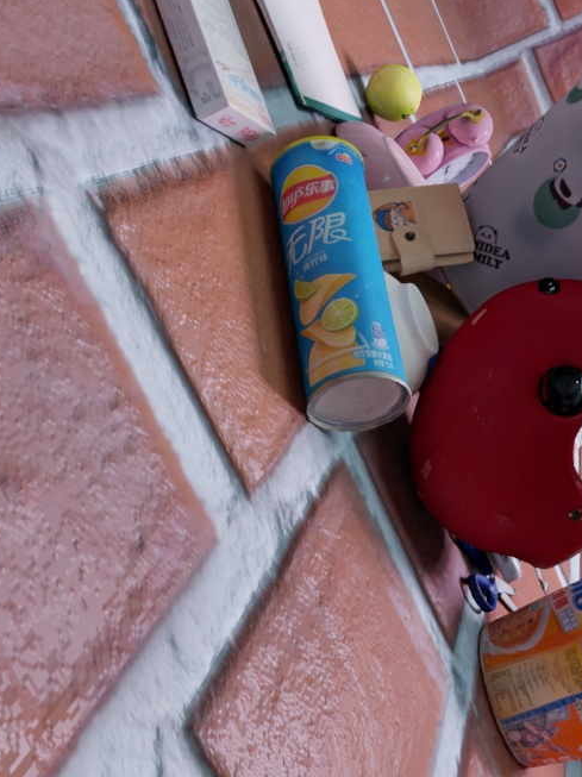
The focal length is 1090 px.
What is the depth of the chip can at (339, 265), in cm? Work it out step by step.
Edge pixels: (317, 135), (362, 431)
True size across the line of sight ≈ 20.9 cm
Apparent size = √((362 − 317)² + (431 − 135)²) = 299 px
Depth = focal length × true size / apparent size = 1090 × 20.9 / 299 = 76.2 cm
